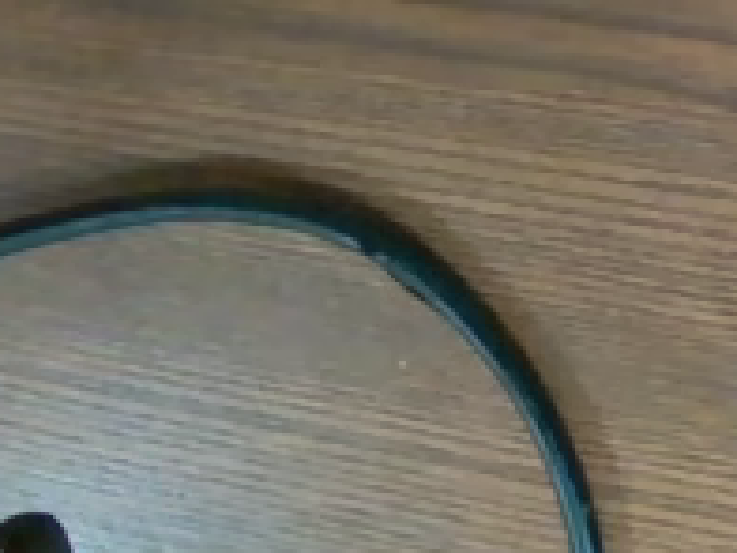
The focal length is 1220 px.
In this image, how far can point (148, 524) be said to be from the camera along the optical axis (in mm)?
245

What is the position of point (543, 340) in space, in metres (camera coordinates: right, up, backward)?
(0.030, -0.011, -0.206)

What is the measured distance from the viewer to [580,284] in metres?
0.20

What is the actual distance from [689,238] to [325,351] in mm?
68

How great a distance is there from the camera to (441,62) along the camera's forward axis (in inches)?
8.05

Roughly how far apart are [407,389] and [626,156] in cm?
5.7

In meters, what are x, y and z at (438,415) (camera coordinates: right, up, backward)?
(0.013, -0.024, -0.217)

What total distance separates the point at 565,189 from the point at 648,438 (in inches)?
1.72

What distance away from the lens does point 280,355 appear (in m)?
0.23

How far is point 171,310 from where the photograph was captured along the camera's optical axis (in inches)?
9.24

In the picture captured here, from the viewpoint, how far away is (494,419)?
0.698ft

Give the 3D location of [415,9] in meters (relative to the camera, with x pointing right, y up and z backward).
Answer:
(0.008, 0.044, -0.205)

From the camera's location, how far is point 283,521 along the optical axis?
0.23 meters

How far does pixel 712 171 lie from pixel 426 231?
5.0cm

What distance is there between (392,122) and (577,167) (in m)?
0.03

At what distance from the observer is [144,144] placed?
0.756 ft

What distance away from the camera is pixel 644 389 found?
20.0 cm

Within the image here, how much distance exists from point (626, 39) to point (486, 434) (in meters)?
0.07
